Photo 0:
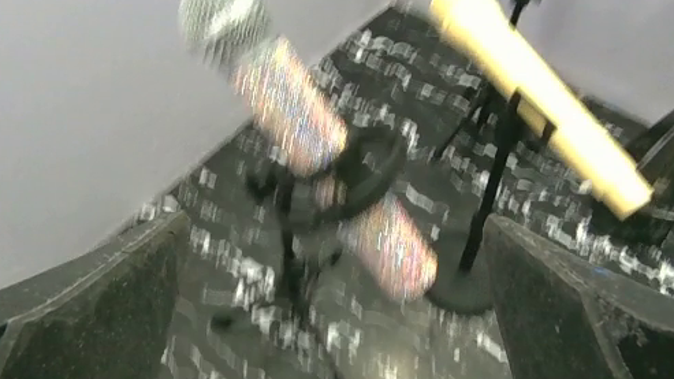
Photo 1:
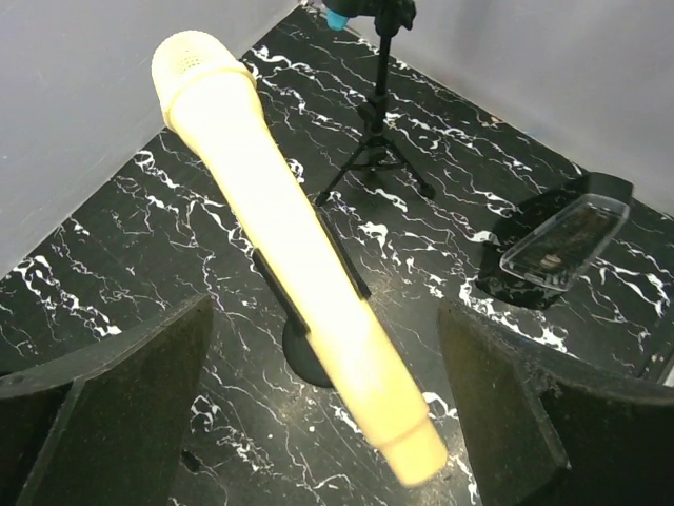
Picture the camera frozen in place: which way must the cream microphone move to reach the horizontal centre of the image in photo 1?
right
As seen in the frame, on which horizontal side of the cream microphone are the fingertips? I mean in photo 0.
left
